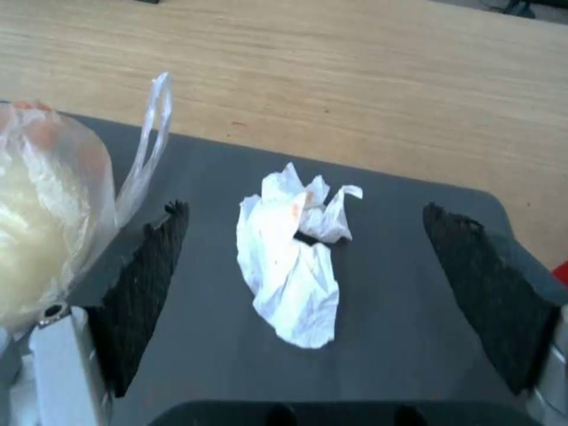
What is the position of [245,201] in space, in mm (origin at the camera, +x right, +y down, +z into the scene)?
(-28, -7, 200)

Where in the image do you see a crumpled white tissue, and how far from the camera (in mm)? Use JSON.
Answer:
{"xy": [293, 261], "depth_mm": 162}

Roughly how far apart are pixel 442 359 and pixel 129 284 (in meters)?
0.168

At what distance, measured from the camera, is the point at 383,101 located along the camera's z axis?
273 mm

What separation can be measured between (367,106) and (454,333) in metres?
0.161

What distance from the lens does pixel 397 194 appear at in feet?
0.723

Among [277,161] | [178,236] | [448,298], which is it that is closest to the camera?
[178,236]

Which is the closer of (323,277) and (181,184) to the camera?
(323,277)

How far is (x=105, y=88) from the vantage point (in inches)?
9.72

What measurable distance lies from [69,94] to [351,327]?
0.262 meters

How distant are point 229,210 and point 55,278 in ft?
0.325

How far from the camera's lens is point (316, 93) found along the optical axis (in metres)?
0.269

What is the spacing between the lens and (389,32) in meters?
0.335

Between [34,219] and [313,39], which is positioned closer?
[34,219]

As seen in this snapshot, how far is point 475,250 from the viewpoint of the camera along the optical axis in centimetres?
9.3

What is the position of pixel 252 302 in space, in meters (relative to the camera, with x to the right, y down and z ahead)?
(-0.019, 0.040, 0.174)

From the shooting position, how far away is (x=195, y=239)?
18.9 centimetres

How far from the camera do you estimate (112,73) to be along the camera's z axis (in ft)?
0.842
